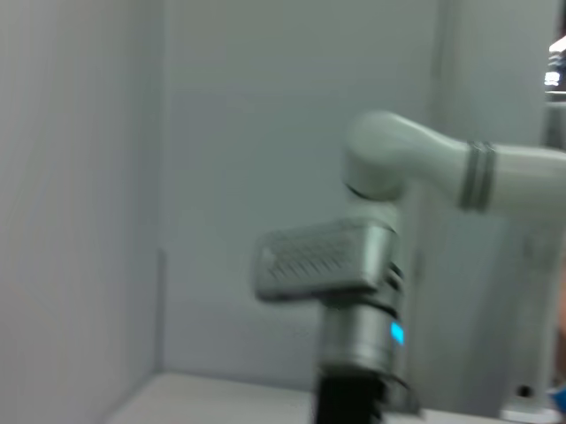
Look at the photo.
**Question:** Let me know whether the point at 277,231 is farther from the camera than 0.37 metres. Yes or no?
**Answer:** yes

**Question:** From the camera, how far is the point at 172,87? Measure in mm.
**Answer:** 850 millimetres

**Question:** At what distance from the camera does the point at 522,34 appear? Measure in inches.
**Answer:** 29.9 inches

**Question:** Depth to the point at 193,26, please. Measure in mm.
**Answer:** 833 millimetres

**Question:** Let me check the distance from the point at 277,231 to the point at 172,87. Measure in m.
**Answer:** 0.280 metres

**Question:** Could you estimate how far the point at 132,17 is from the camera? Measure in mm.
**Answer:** 749 millimetres

